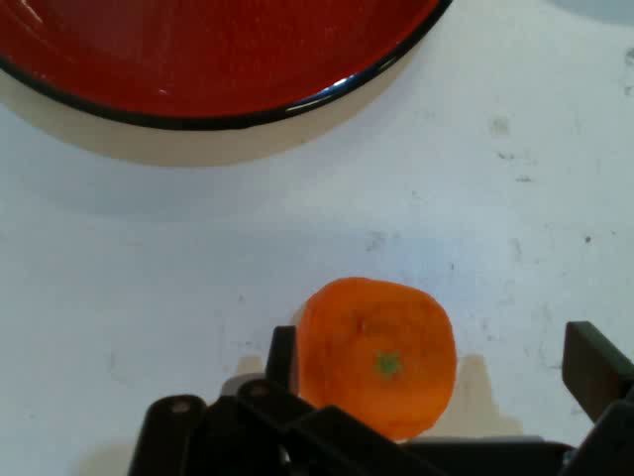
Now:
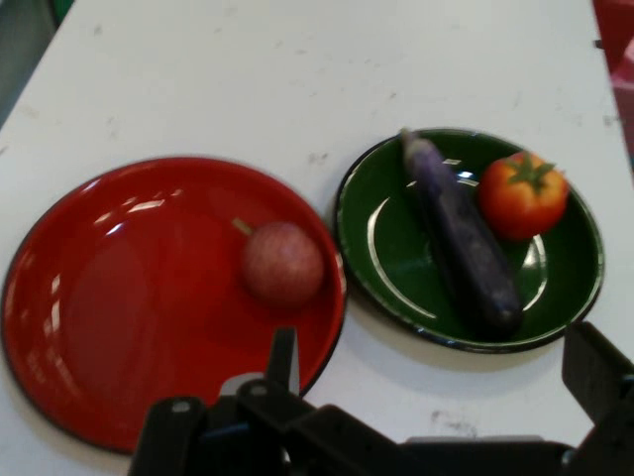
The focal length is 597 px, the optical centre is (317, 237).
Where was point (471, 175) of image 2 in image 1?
out of view
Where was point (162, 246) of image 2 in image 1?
out of view
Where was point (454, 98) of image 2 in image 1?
out of view
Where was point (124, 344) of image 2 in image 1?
out of view
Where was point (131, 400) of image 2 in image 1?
[153, 57]
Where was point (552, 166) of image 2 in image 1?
out of view
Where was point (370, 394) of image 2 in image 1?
[524, 31]
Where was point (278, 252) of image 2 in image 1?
out of view
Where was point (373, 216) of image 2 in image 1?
out of view
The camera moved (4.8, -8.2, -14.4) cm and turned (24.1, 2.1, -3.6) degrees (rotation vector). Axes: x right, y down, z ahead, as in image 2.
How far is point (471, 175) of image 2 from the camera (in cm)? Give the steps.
Same point in image 1: out of view, so can't triangulate
Depth ≈ 56.9 cm
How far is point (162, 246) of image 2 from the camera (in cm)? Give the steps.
Same point in image 1: out of view, so can't triangulate
Depth ≈ 49.4 cm
